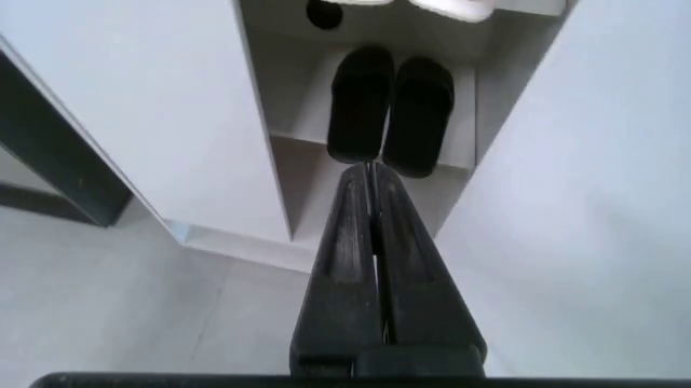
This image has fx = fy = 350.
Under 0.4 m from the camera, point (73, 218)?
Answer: Nope
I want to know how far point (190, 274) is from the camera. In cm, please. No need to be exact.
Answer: Around 74 cm
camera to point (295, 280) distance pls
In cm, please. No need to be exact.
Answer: Around 72 cm
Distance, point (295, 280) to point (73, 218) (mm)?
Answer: Around 533 mm
